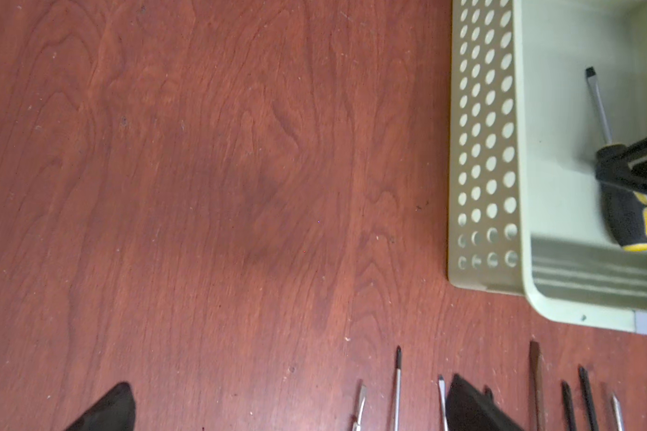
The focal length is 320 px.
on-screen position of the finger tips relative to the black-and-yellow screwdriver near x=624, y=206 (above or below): Below
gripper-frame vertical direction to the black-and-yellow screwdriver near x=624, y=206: Down
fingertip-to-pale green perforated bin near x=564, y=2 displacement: Right: 26.4 centimeters; up: 11.6 centimeters; forward: 29.8 centimeters
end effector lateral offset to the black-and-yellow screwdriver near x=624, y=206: Right: 26.8 centimeters
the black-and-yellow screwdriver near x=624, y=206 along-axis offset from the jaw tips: 16.7 centimeters
